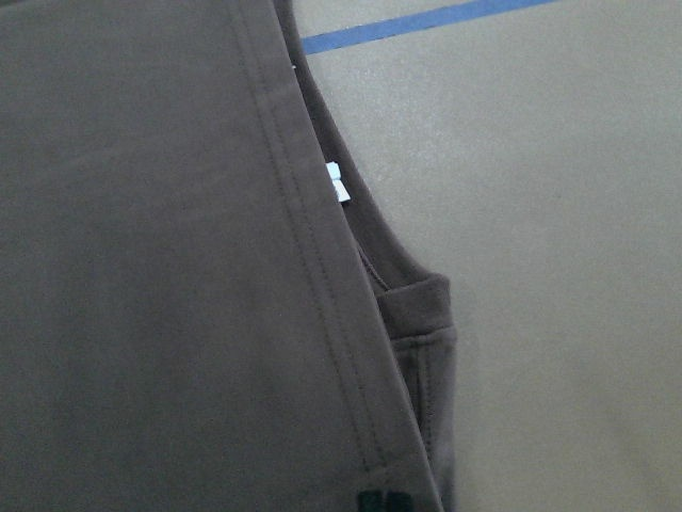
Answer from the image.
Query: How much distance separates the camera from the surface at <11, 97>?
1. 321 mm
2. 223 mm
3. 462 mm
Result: 2.
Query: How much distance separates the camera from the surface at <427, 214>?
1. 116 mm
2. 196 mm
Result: 2.
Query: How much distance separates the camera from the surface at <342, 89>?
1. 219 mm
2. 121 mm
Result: 1.
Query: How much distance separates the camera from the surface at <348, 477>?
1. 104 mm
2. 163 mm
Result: 2.
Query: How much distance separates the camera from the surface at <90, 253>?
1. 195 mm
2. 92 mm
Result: 1.
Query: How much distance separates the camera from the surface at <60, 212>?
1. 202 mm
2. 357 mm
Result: 1.
